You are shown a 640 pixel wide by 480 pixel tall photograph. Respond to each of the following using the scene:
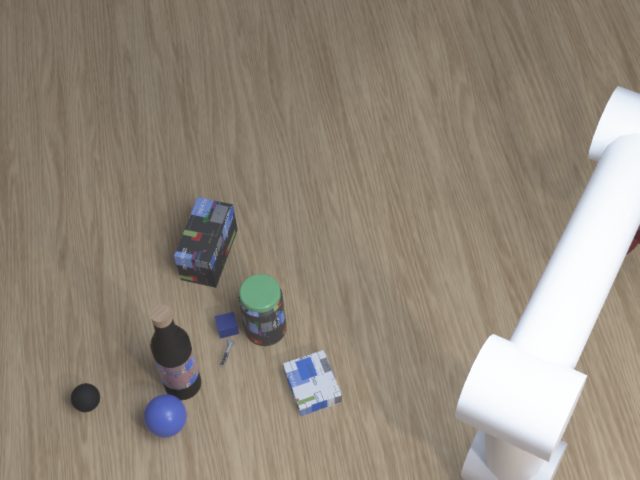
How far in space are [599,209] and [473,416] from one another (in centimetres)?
30.6

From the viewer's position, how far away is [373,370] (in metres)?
1.837

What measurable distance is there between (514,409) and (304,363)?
662 mm

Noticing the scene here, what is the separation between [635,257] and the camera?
1931 millimetres

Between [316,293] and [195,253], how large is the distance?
0.701 feet

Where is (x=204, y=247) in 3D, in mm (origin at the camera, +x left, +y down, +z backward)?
(190, 12, -1883)

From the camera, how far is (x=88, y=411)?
1.798 metres

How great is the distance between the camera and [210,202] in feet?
6.337

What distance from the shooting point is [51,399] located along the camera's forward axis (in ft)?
6.009

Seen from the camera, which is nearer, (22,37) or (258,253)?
(258,253)

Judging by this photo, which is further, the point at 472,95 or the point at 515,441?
the point at 472,95

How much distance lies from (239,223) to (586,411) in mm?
667

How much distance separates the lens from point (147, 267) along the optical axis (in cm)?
196.0

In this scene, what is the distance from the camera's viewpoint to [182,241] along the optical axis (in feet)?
6.204

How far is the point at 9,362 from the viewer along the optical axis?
187.1 centimetres

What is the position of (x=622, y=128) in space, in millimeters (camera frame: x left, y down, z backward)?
(-377, -139, -1425)

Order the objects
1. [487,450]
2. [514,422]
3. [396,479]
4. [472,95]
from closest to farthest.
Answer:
1. [514,422]
2. [487,450]
3. [396,479]
4. [472,95]
